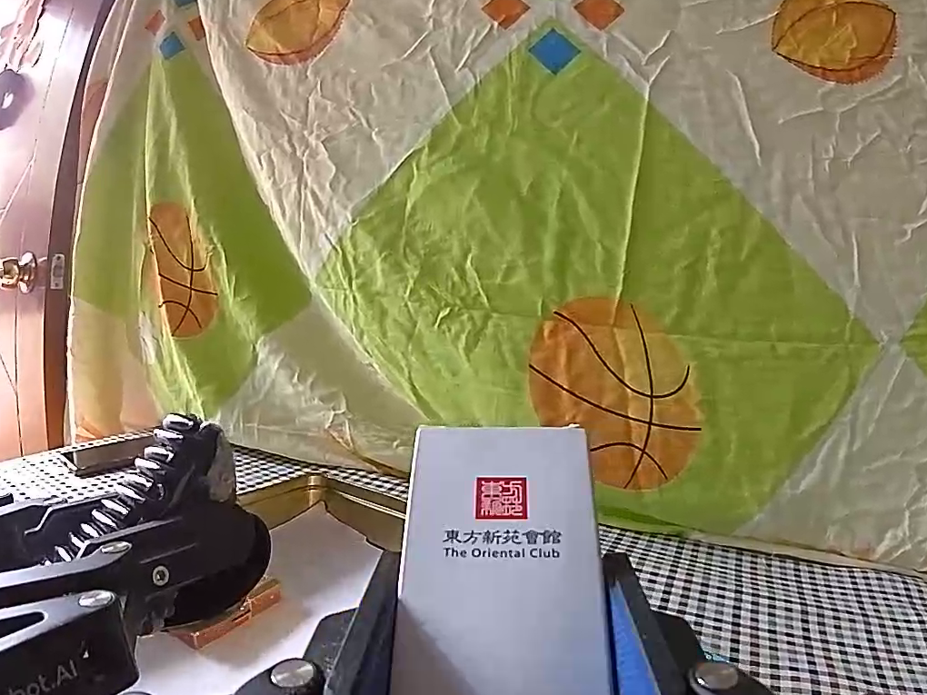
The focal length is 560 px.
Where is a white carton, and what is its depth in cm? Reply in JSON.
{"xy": [501, 640], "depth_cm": 9.8}
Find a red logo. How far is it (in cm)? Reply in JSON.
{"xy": [495, 496], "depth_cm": 11.8}
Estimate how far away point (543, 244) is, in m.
0.457
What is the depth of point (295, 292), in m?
0.556
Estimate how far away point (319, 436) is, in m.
0.578
